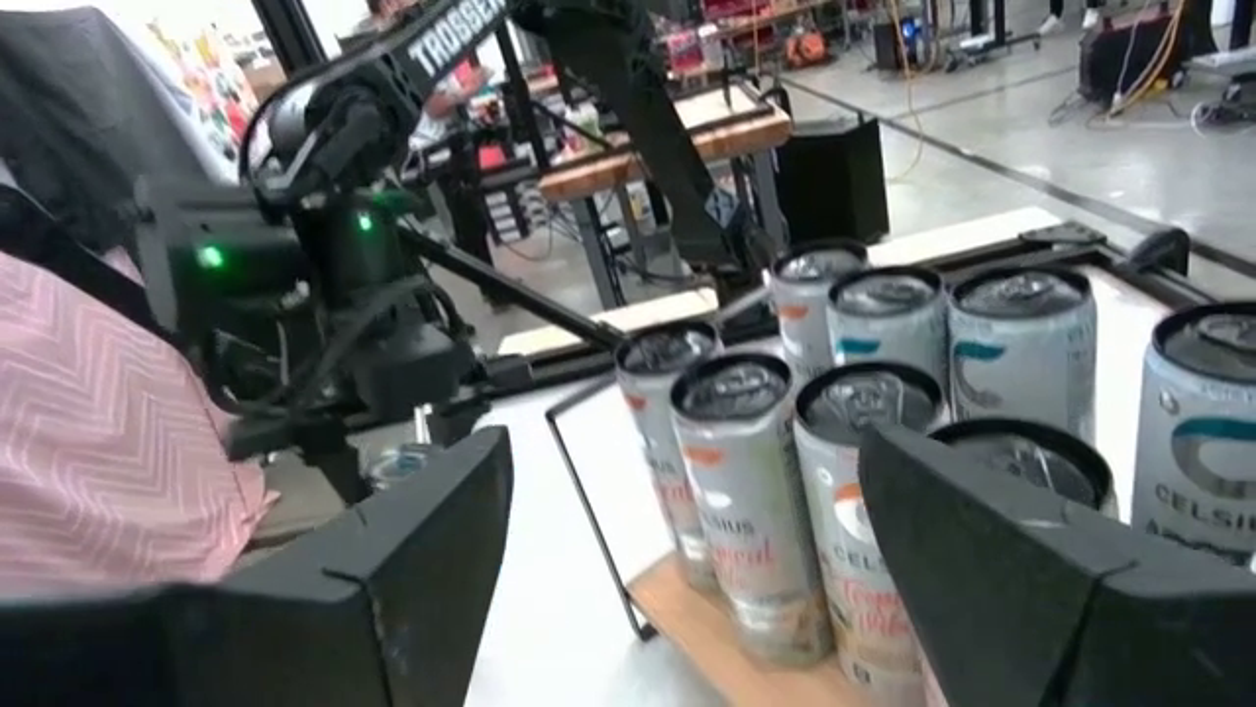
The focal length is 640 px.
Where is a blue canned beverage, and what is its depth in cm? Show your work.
Location: (888, 301)
Opposite edges: (829, 326), (946, 326)
Span in pixels = 946 − 829 = 117 px
Physical span ≈ 5.1 cm
Depth = focal length × physical span / span in pixels = 640 × 5.1 / 117 = 27.9 cm
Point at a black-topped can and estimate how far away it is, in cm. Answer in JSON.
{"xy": [678, 344], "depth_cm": 32.2}
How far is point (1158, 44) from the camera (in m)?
3.220
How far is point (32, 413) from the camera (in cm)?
164.9
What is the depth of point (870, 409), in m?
0.234
